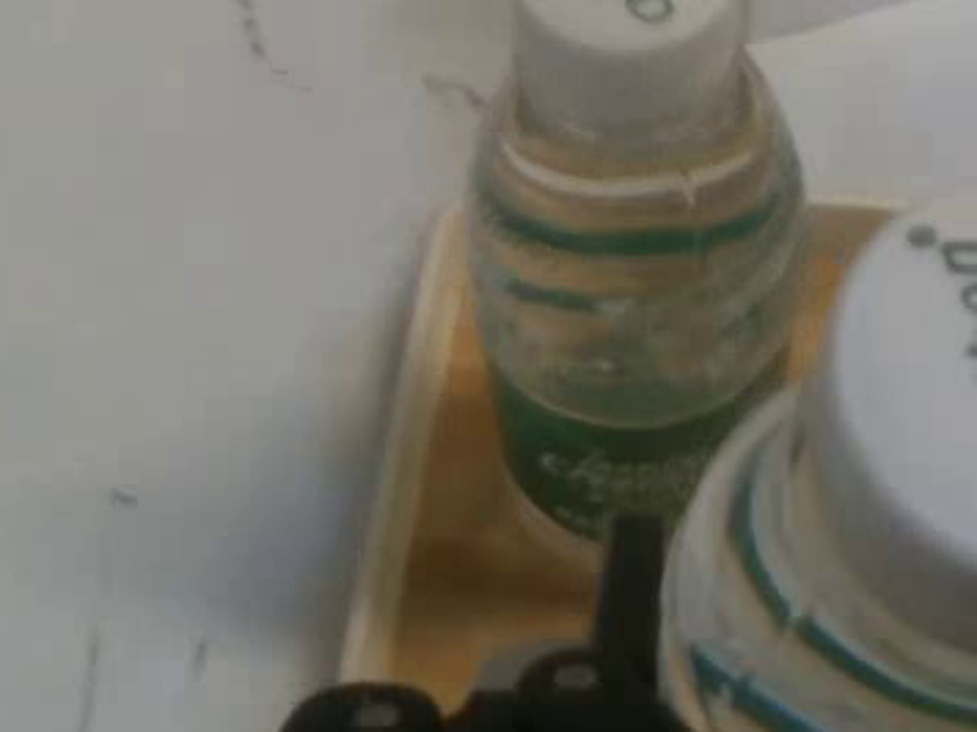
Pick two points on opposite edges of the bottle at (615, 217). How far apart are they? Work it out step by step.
Physical size ≈ 5.4 cm
Edges: (469, 217), (802, 217)
Size in the image = 802 - 469 = 333 px
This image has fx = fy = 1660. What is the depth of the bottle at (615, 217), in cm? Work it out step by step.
Depth = focal length * physical size / size in the image = 1660 * 5.4 / 333 = 26.9 cm
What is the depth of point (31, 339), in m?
0.418
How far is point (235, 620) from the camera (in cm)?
38.4
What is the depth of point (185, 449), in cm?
40.4
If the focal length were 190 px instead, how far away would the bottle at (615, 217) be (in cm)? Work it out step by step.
Depth = focal length * physical size / size in the image = 190 * 5.4 / 333 = 3.1 cm
